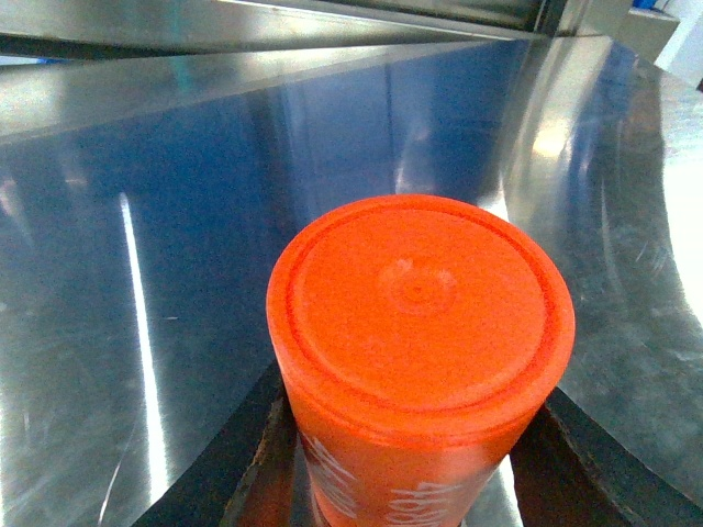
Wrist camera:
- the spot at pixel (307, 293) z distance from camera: 68 millimetres.
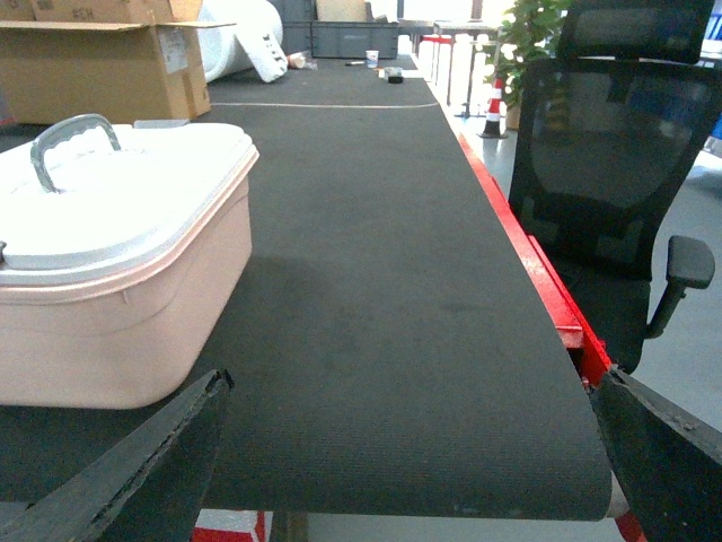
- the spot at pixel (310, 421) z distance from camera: 376 millimetres.
